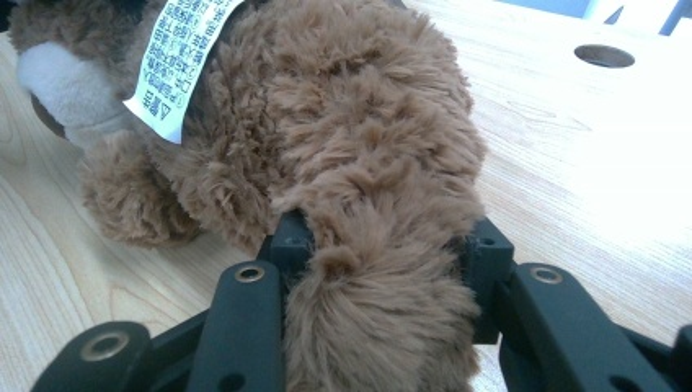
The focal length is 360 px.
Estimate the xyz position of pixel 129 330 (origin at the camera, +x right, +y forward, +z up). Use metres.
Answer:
(-0.036, 0.059, -0.023)

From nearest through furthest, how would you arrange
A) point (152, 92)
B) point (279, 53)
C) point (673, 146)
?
point (279, 53) → point (152, 92) → point (673, 146)

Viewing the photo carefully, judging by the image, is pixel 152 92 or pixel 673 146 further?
pixel 673 146

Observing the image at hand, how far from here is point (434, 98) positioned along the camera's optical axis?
9.2 cm

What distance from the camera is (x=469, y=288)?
3.02 inches

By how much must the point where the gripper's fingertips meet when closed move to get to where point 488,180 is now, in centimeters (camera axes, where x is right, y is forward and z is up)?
(7.9, 10.5, 1.6)

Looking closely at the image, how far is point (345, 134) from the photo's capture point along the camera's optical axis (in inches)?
3.41

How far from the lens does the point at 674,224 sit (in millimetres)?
188

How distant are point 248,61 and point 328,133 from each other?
0.119ft

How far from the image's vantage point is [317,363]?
0.066 m

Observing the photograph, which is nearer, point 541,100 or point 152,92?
point 152,92

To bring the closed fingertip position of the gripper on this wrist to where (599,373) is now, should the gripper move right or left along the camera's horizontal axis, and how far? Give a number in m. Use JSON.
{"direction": "right", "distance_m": 0.025}

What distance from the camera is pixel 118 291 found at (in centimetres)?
17.4

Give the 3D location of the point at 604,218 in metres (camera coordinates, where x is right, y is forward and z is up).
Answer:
(0.142, 0.193, -0.012)

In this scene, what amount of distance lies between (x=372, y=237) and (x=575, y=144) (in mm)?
224

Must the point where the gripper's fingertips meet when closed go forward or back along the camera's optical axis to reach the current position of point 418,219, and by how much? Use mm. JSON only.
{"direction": "back", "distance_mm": 32}

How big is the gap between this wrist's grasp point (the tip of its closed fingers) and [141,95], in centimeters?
9.6

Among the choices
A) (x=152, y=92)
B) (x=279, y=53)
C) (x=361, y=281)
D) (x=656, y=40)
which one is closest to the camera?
(x=361, y=281)

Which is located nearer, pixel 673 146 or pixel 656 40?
pixel 673 146

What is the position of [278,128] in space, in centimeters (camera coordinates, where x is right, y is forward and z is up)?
(-1.7, 9.3, 1.8)

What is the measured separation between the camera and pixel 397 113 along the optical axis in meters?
0.088

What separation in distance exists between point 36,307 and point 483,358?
20.5 cm

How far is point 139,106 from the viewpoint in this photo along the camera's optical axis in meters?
0.131

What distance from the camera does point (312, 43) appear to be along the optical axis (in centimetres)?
9.5

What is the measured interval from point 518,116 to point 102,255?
11.23 inches

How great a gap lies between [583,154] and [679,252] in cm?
7.9

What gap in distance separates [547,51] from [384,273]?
1.174ft
